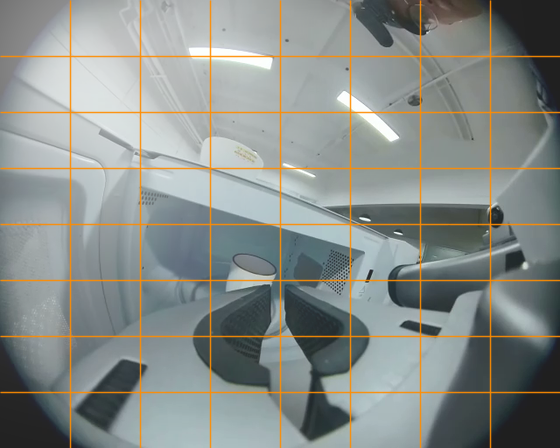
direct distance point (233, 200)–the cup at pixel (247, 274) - 11 cm.
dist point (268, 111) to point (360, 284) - 425 cm.
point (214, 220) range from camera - 35 cm.
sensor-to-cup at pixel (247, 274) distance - 18 cm.
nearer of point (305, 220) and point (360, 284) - Point (305, 220).
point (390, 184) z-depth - 264 cm.
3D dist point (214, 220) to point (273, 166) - 537 cm.
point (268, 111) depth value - 300 cm.
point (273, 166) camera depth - 520 cm.
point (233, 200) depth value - 11 cm.
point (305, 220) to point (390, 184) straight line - 383 cm.
